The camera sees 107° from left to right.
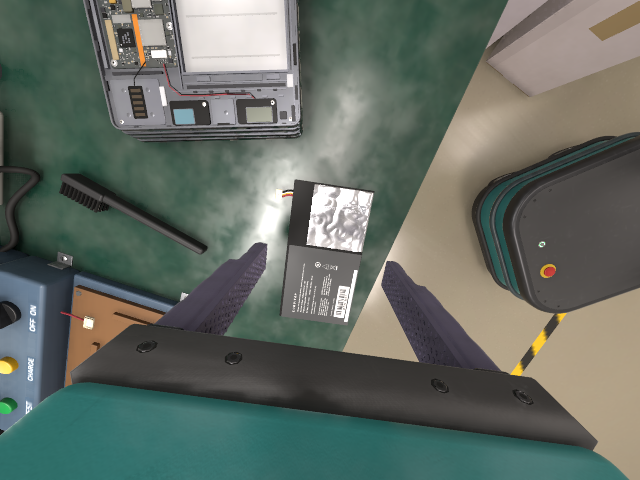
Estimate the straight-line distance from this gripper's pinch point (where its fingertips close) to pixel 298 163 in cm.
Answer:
10.4

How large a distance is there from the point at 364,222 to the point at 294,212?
73 mm

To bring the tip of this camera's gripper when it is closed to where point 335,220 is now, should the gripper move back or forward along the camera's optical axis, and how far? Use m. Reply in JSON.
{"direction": "forward", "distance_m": 0.038}

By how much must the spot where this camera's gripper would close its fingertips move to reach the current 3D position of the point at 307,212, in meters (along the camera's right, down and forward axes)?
(-0.018, -0.050, 0.036)

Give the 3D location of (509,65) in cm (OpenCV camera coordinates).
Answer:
(63.8, -58.8, 79.8)

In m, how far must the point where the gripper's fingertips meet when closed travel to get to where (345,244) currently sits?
0.05

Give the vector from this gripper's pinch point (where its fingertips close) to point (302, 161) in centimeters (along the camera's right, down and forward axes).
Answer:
(-2.2, -9.9, 2.6)

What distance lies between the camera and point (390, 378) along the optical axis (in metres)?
0.07

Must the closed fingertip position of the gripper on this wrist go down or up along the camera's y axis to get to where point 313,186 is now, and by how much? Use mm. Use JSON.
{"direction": "up", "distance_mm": 75}

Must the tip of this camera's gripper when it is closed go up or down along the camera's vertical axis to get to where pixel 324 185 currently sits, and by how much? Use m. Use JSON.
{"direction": "up", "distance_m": 0.076}

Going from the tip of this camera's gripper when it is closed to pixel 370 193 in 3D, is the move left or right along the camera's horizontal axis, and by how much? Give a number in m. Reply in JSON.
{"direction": "right", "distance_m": 0.046}

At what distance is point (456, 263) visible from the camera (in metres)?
1.05

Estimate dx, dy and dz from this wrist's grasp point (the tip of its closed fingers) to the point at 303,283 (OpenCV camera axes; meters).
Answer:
(-0.023, 0.027, 0.057)

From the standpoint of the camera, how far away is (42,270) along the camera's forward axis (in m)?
0.25

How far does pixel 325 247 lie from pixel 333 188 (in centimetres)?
6.2

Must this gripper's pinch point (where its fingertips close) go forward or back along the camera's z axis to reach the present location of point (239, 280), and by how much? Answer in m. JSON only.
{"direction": "back", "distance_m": 0.070}

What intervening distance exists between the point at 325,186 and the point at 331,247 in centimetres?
6.4

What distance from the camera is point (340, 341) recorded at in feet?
0.94

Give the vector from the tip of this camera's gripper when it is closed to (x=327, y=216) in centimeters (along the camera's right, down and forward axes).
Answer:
(0.3, -4.6, 3.7)

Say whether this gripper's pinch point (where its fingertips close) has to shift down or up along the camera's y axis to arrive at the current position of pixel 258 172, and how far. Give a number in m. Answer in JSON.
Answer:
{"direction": "up", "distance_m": 0.089}
